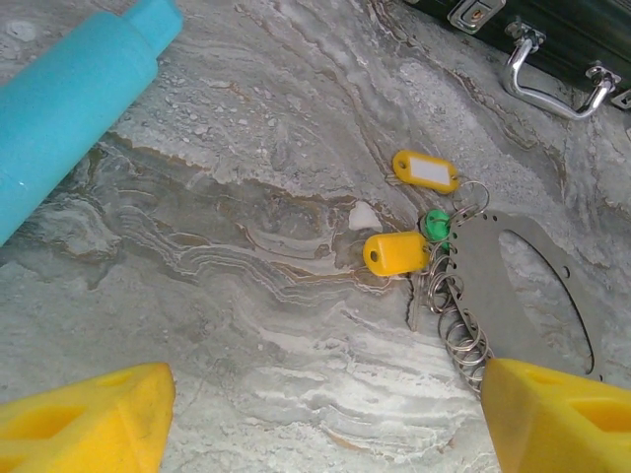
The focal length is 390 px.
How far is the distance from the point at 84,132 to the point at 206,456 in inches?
5.28

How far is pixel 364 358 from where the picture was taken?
0.19 meters

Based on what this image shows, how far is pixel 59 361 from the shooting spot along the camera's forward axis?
14.1cm

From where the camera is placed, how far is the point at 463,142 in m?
0.27

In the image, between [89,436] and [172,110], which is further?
[172,110]

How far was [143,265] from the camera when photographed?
6.35 inches

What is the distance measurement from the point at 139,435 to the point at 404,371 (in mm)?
150

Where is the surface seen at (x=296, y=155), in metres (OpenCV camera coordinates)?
(-0.013, -0.044, 0.207)

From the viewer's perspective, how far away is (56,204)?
153 millimetres

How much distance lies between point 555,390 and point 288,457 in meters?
0.13

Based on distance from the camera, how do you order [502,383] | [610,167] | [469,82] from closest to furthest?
1. [502,383]
2. [469,82]
3. [610,167]

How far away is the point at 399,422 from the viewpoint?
192mm

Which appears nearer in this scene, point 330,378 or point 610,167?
point 330,378

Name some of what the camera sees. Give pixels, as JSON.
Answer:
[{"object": "keyring", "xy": [473, 266]}]

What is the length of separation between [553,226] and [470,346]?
0.427 ft

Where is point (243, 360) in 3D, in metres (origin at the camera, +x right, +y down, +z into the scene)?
(-0.034, 0.054, 0.168)

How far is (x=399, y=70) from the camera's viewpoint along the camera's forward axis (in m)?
0.26

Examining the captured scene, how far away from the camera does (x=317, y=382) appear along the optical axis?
180 millimetres
